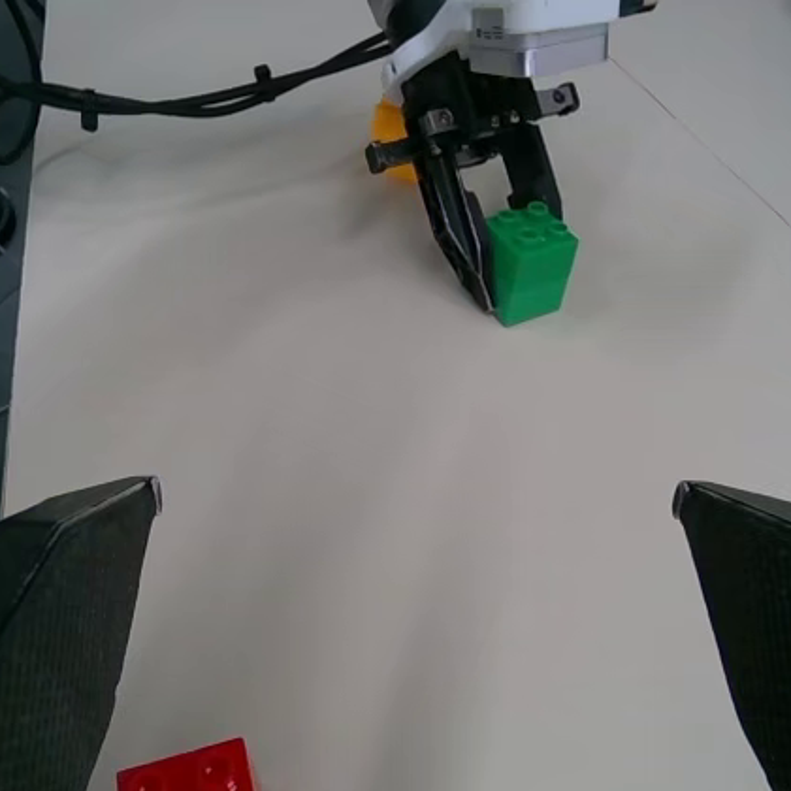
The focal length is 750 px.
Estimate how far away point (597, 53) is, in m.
0.271
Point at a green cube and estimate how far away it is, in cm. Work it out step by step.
Pixel: (535, 245)
Opposite edges: (530, 204), (538, 315)
Span in pixels = sqrt((538 - 530)^2 + (315 - 204)^2) = 111 px
True span: about 4.7 cm
Distance = focal length * true span / span in pixels = 750 * 4.7 / 111 = 31.8 cm
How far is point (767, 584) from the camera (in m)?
0.078
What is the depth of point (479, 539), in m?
0.262
